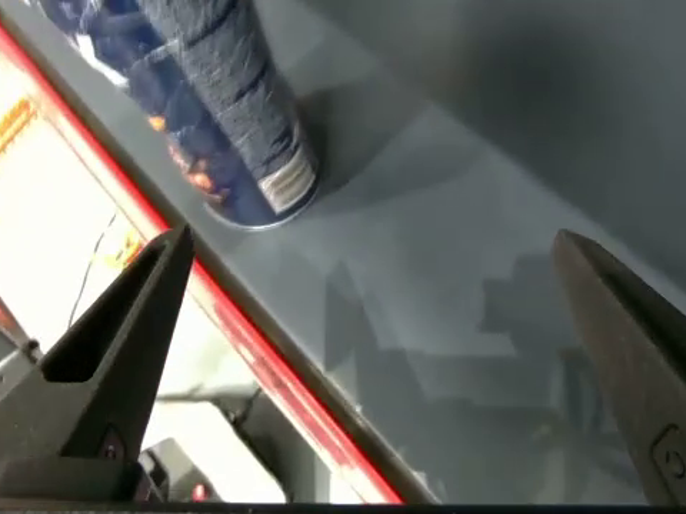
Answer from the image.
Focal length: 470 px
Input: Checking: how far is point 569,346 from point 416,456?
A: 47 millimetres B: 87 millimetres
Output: B
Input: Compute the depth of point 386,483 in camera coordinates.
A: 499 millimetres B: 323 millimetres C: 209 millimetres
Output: C
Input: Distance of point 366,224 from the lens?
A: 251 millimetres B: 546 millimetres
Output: A
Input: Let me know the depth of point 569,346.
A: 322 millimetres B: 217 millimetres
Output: B
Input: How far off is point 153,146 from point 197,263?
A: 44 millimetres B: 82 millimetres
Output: B
